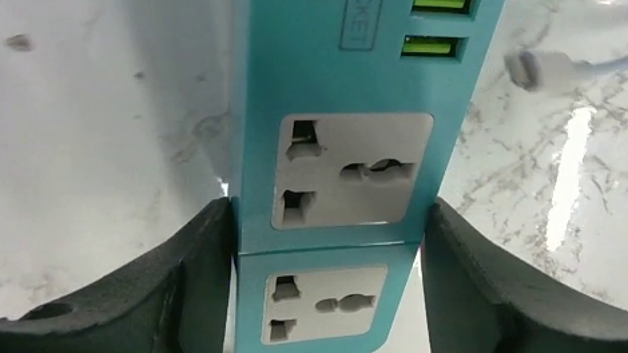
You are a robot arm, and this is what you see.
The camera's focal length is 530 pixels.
Prompt: Compared with the white USB plug at [523, 67], which side is the teal power strip at [353, 24] on in the image, left or right?
Response: Left

Prompt: With the teal power strip at [353, 24] as the destination, does the white USB plug at [523, 67] travel closer to the camera or farther from the camera?
Response: Closer

